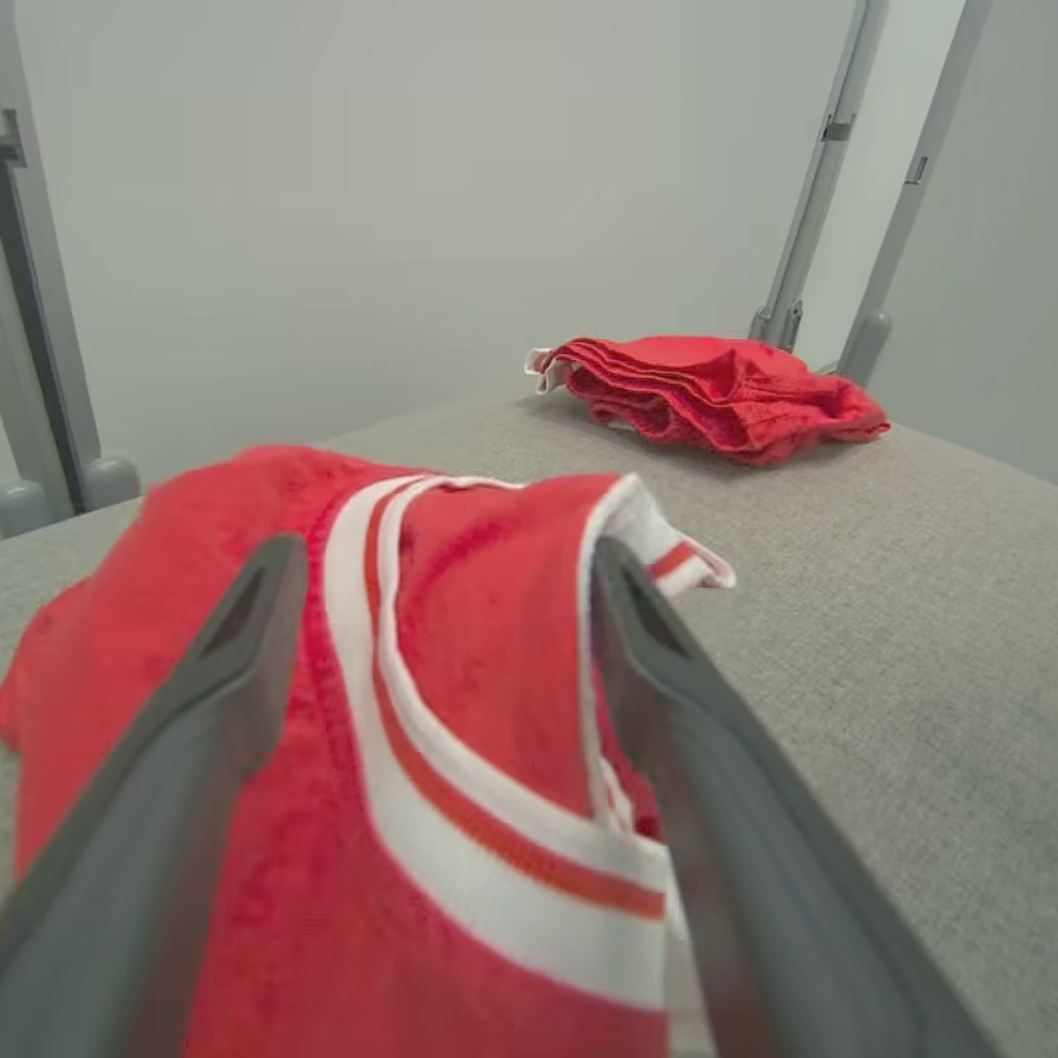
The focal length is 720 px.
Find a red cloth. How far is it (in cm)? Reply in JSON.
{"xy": [725, 394], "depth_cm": 36.1}
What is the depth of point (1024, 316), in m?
0.940
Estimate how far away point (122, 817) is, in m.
0.063
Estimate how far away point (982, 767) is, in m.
0.232
